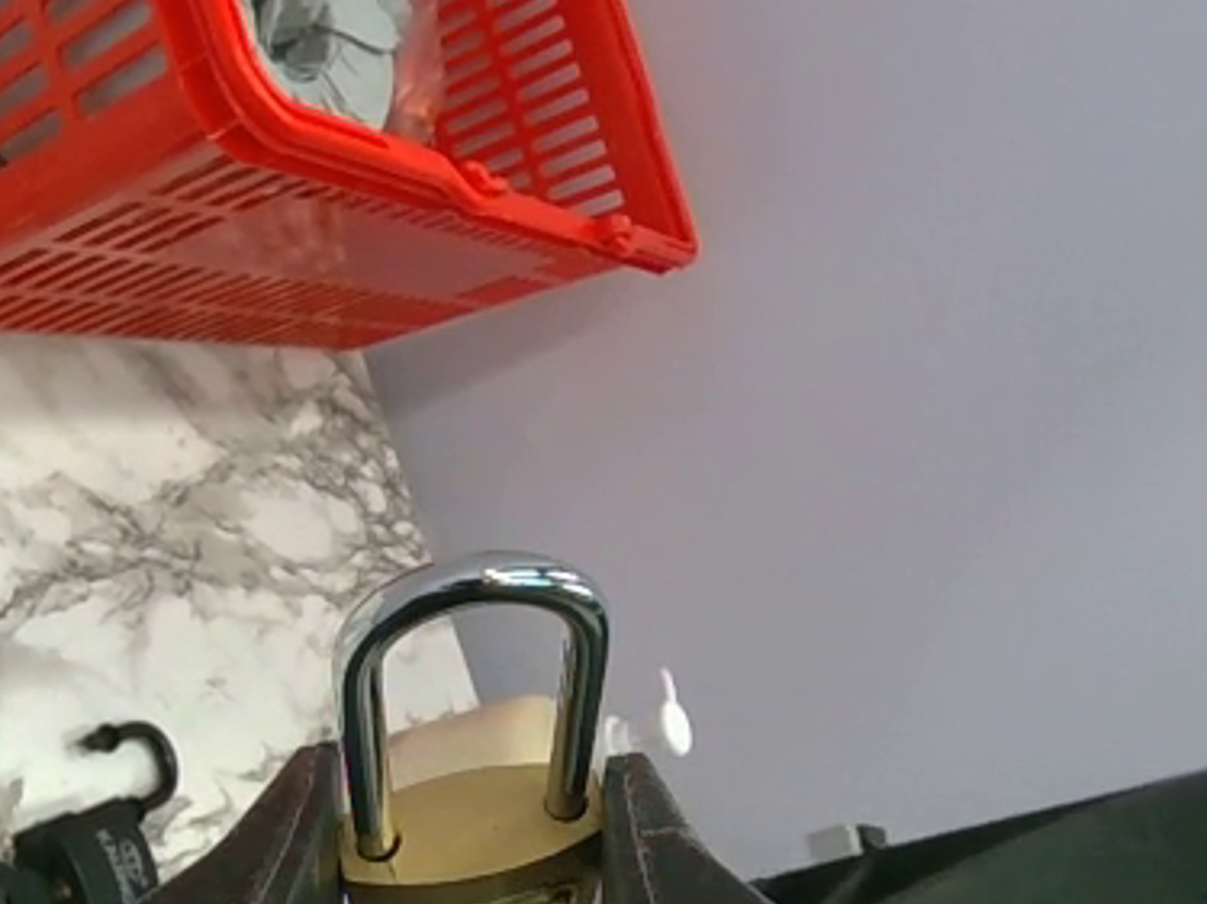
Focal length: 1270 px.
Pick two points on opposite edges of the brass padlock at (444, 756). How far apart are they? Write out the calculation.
True span ~ 2.6 cm
Endpoints: (342, 756), (590, 756)
Span in pixels = 590 - 342 = 248 px
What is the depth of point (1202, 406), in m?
0.691
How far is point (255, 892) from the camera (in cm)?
9.9
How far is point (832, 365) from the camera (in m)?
0.775
